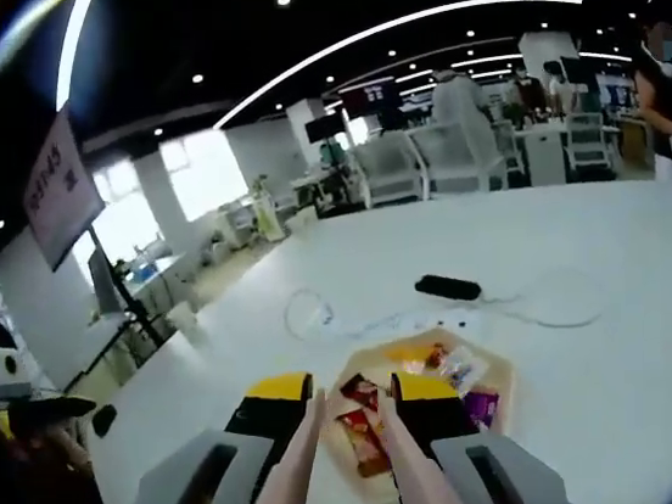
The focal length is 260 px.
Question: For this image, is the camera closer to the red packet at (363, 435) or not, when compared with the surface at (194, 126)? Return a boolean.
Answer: True

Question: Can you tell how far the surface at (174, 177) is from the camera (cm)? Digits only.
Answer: 404.6

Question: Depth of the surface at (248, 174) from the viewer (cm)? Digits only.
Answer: 521.0

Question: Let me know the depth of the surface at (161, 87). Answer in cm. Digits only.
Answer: 236.2

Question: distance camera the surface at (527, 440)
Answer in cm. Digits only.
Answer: 13.9

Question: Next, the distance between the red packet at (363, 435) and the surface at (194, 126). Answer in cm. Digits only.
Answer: 566.6

